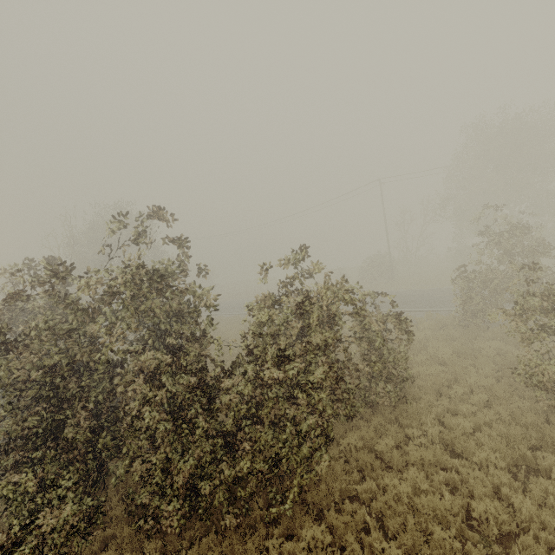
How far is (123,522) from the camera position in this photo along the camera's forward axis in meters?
6.72

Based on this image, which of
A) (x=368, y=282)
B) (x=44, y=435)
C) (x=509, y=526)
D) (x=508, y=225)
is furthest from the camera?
(x=368, y=282)

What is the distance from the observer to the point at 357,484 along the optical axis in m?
6.90

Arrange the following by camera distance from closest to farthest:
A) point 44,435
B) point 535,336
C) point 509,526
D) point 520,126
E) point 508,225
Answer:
point 509,526, point 44,435, point 535,336, point 508,225, point 520,126

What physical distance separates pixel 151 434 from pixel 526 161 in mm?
33178

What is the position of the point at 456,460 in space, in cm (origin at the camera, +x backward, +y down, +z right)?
(-673, 445, 434)

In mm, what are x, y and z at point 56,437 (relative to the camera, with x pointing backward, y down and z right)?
(-6559, 3781, -5216)

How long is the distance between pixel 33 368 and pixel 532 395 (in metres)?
13.8

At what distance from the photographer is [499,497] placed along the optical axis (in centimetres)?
602

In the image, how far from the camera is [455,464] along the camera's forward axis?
6844 millimetres

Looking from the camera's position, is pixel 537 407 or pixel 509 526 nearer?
pixel 509 526

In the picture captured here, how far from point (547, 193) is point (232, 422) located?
96.7 feet

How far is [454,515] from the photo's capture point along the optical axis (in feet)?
18.1

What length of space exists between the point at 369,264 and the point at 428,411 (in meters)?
25.6

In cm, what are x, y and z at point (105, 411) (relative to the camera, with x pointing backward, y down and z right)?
(-730, 352, -453)

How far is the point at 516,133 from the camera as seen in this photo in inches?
916

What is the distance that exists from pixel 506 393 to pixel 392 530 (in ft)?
19.4

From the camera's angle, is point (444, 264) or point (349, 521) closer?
point (349, 521)

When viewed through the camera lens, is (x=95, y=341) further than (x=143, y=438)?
Yes

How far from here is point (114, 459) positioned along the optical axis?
7.56 meters

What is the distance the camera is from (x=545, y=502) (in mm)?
5750

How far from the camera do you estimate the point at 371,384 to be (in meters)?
9.11

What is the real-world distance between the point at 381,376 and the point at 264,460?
15.8 feet
